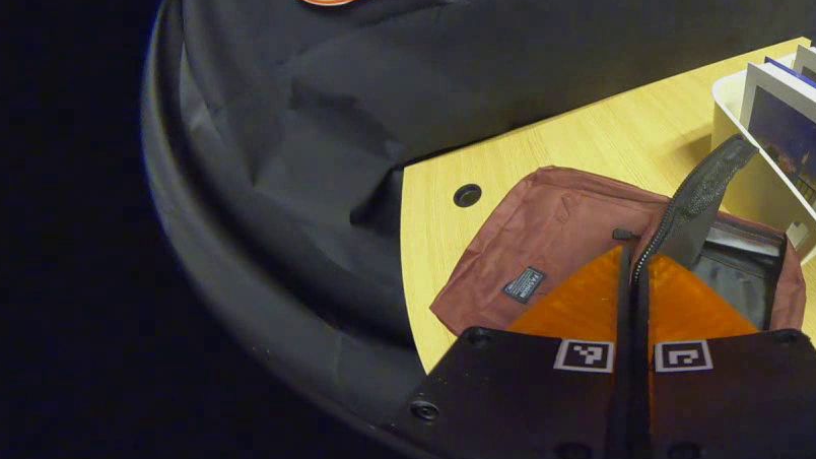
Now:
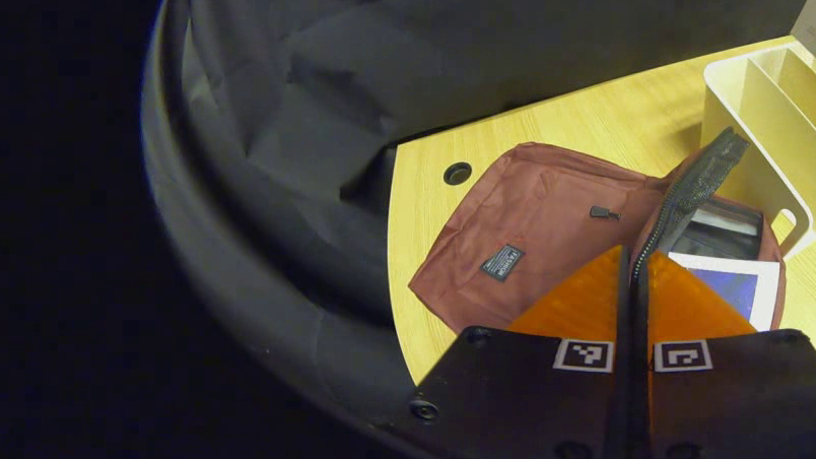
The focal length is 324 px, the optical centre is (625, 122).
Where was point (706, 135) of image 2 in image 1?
[714, 147]
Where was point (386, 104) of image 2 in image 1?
[390, 127]
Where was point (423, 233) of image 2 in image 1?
[438, 255]
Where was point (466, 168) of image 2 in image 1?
[476, 189]
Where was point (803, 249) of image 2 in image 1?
[815, 256]
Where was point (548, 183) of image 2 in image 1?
[570, 206]
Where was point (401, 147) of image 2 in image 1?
[408, 170]
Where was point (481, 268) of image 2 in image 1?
[503, 290]
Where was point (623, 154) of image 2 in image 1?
[633, 171]
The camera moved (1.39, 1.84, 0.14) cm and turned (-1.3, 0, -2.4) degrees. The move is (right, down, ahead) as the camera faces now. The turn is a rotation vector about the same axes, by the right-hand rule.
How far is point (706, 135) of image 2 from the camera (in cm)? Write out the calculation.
In image 1: (714, 147)
Lens distortion: small
Corrected for the turn = (714, 147) rotated by (1.3, 0, 2.4) degrees = (713, 143)
Disparity in y = 143 − 135 = 8 px, too small to triangulate
Estimated depth ≈ 45.7 cm
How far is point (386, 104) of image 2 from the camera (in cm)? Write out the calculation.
In image 1: (390, 127)
Lens distortion: too large to triangulate
Estimated depth ≈ 48.2 cm
